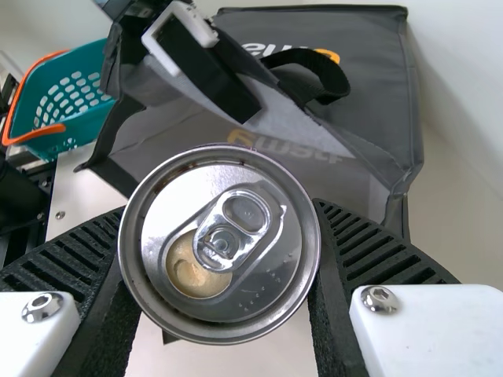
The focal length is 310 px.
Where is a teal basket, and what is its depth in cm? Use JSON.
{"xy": [60, 93], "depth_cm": 68.8}
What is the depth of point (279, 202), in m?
0.089
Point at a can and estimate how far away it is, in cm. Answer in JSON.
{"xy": [218, 232], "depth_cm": 8.6}
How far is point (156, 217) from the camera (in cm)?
8.8
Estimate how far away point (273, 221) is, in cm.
8.8
